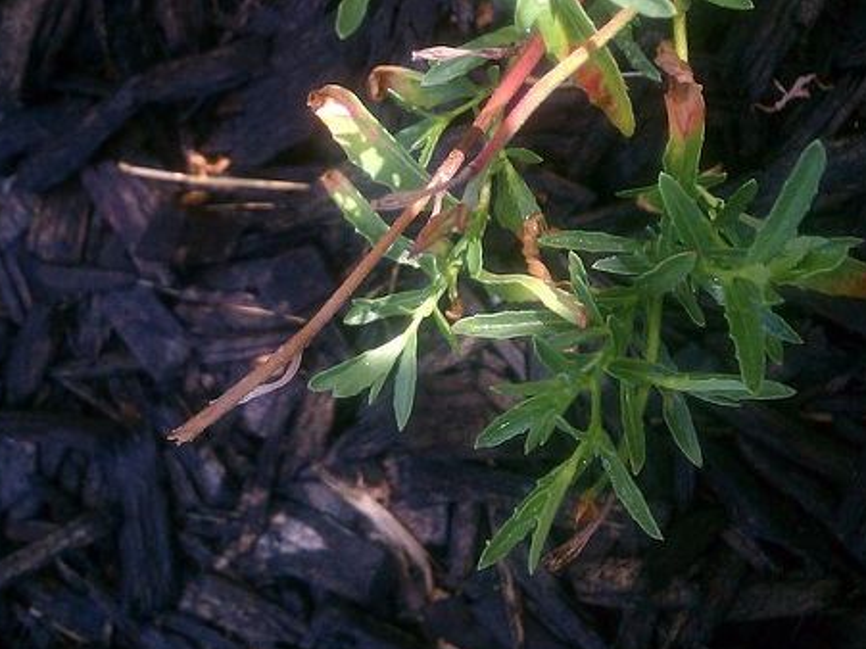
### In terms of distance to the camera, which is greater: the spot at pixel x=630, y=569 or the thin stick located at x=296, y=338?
That would be the spot at pixel x=630, y=569.

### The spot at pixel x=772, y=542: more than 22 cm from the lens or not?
Yes

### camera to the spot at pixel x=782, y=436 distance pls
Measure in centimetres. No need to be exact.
It's about 46 cm away.

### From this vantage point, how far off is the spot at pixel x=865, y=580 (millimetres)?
Estimated at 457 mm.

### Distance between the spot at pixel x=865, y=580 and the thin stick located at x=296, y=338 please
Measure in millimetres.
Straight line: 159 mm.

